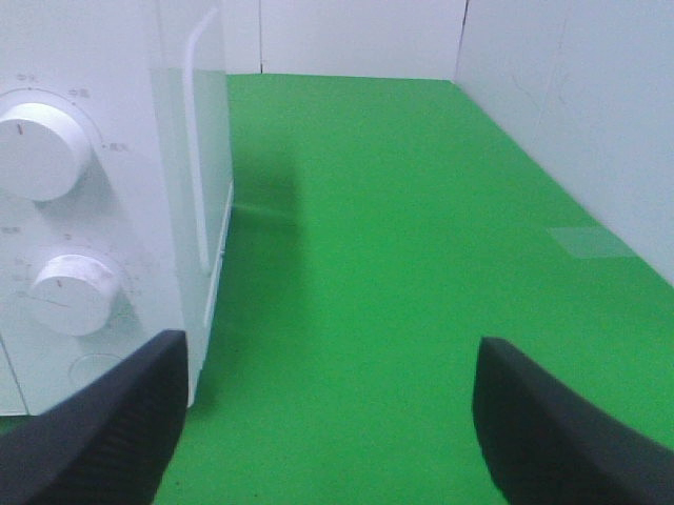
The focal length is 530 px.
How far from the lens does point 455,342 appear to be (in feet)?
1.330

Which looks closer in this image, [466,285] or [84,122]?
[84,122]

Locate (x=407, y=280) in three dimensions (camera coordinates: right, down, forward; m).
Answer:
(0.062, 0.041, 0.466)

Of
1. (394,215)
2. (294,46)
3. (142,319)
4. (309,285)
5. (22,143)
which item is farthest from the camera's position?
(294,46)

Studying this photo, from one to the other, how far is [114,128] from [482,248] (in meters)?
0.379

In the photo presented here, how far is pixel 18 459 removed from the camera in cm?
6.3

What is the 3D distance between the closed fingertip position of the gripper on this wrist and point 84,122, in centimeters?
16.6

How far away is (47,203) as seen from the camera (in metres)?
0.238

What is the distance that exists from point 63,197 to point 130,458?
0.188m

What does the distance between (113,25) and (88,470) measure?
0.612 feet

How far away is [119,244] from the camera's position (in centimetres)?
25.2

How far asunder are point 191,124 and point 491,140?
0.556m

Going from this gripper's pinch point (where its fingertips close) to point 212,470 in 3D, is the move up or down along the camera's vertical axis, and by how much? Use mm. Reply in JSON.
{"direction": "down", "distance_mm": 103}

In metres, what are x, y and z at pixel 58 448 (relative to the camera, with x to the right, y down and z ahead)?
(-0.035, 0.027, 0.066)

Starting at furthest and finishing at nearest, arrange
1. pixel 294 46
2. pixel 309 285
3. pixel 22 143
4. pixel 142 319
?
pixel 294 46 > pixel 309 285 > pixel 142 319 > pixel 22 143

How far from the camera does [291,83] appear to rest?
0.913 metres

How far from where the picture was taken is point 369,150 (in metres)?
0.690

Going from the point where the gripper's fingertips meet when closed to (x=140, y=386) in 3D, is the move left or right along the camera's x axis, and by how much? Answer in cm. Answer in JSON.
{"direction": "left", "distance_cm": 3.2}

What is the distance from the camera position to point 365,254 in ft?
1.621

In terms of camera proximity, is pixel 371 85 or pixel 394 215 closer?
pixel 394 215

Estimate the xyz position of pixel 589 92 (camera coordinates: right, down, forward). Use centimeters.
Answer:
(27.3, -15.4, 57.7)

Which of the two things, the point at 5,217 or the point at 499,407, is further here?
the point at 5,217

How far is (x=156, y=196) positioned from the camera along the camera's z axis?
243 mm

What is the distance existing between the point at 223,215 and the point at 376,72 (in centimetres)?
56.8

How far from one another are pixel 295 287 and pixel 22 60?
0.910 ft

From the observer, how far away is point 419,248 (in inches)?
19.97

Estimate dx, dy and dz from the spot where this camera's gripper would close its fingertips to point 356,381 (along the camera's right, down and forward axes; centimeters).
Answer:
(1.3, 7.1, 24.5)
